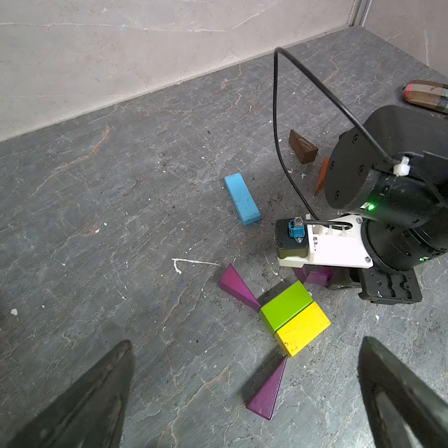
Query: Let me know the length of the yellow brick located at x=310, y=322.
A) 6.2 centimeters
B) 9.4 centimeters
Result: A
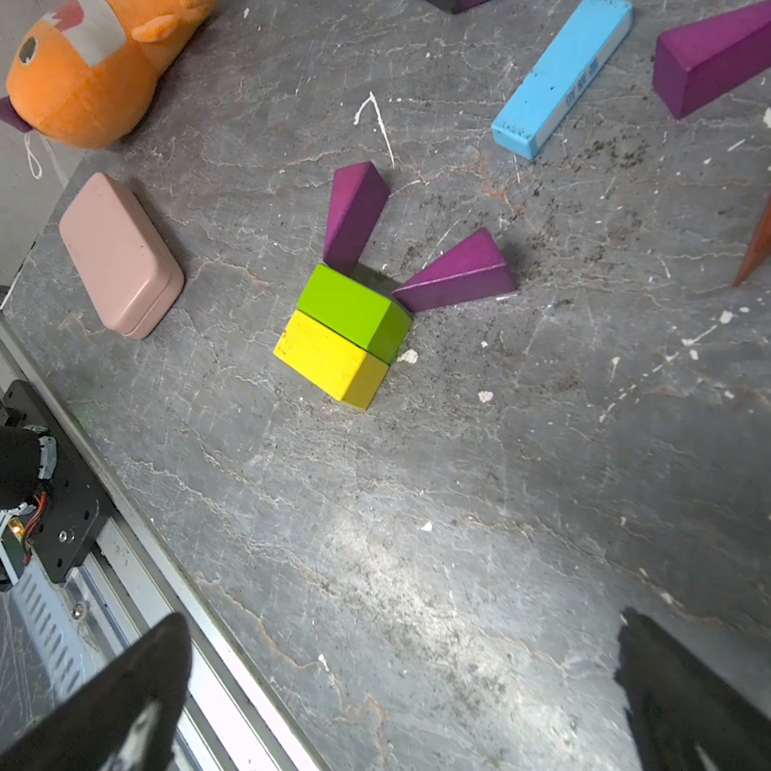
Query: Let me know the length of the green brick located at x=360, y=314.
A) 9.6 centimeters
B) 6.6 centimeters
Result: B
